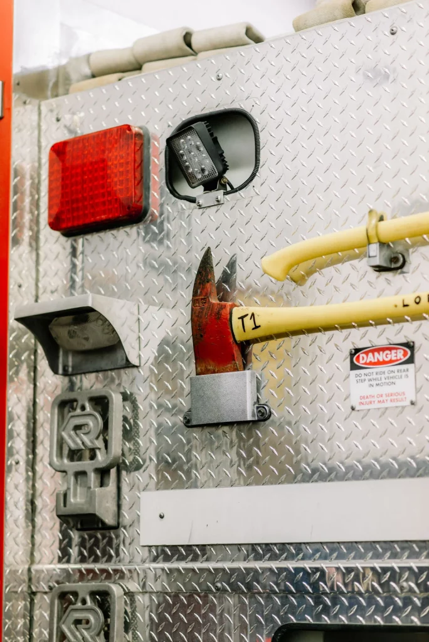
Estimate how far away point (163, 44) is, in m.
3.04
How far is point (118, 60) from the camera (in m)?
3.18
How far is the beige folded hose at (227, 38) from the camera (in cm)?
289.3
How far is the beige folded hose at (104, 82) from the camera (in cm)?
316.8
